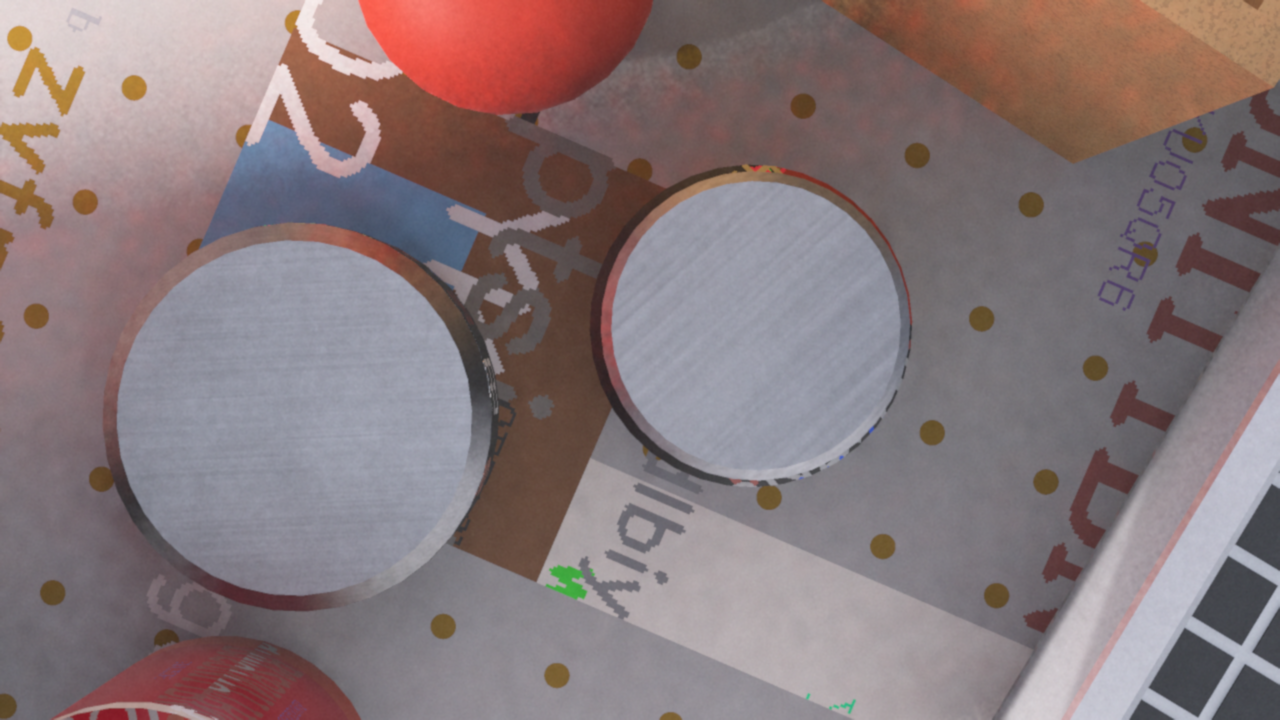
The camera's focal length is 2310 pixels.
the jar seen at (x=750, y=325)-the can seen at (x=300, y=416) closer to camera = the jar
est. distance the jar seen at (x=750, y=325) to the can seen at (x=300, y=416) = 0.118 metres
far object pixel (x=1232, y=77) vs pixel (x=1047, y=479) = pixel (x=1047, y=479)
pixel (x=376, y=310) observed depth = 0.501 metres
